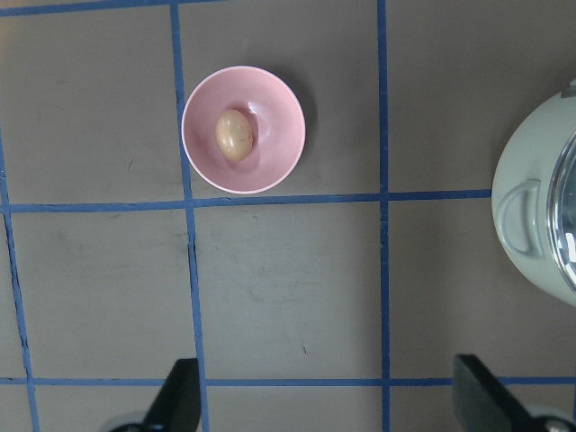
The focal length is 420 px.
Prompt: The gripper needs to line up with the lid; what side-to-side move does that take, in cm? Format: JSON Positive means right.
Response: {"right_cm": 22.1}

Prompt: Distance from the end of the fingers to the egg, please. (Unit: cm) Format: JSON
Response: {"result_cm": 35.1}

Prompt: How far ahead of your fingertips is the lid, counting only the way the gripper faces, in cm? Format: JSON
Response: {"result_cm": 20.2}

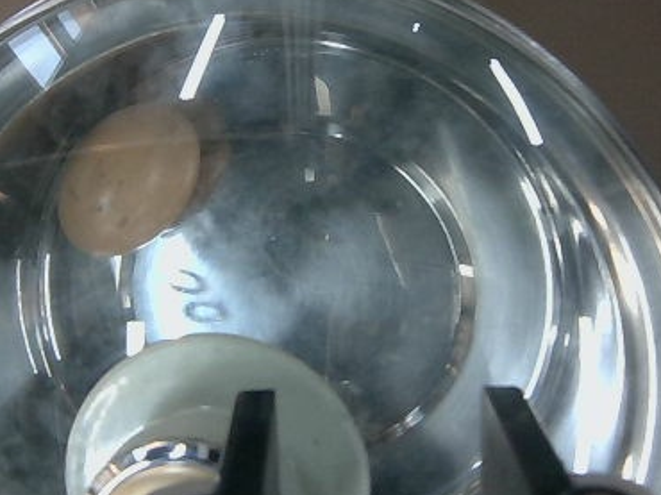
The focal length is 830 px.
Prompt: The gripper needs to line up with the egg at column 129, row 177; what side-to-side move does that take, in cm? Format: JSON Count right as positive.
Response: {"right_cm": -7.4}

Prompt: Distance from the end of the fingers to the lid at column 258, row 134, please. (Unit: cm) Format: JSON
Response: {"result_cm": 15.0}

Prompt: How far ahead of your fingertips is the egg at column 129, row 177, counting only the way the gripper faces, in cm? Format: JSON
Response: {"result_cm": 11.9}

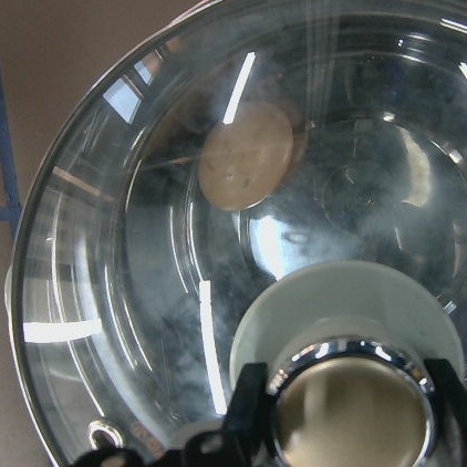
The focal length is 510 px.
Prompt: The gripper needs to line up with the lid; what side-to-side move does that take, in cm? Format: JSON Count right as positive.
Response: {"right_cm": 3.2}

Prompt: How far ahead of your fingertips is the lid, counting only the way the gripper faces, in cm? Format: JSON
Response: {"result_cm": 10.3}

